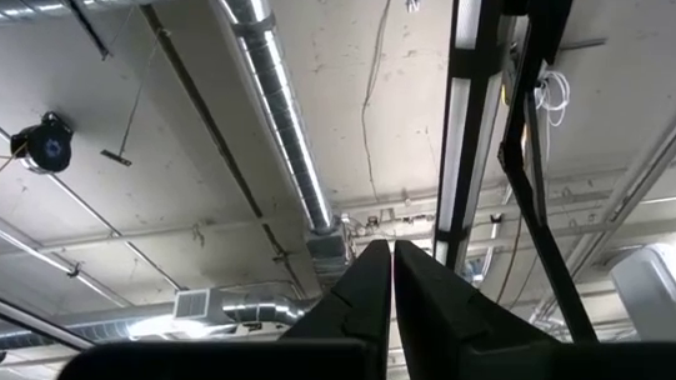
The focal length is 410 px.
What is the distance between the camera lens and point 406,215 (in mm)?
2687

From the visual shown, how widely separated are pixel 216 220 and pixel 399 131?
1301 mm

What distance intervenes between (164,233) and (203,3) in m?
1.62

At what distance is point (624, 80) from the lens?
1.99 meters

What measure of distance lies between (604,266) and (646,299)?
0.38m

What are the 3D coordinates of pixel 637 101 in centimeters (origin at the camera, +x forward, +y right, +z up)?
(208.5, 161.2, 47.3)

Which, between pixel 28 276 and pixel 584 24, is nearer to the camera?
pixel 584 24

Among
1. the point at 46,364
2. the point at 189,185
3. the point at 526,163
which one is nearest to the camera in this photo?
the point at 526,163

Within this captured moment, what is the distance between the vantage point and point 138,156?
218.6cm

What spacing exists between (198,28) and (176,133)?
2.011ft

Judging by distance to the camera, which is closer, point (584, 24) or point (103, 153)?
point (584, 24)

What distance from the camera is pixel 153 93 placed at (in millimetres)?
1893

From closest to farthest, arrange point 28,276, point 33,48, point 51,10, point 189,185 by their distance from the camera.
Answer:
point 51,10 → point 33,48 → point 189,185 → point 28,276

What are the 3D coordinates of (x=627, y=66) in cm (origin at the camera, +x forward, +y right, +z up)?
(192.9, 144.2, 61.2)

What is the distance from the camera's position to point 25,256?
273.9 cm

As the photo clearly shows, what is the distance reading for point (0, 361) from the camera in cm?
379.7

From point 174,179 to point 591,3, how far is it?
2266mm

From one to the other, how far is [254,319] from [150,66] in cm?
218.9

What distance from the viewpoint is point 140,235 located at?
268.5 cm

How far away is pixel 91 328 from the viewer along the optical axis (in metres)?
3.22

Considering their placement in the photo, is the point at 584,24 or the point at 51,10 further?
the point at 584,24

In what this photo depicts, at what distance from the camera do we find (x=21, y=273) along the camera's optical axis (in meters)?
2.87

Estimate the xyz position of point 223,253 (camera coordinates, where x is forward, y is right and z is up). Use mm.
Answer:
(2887, -807, -444)
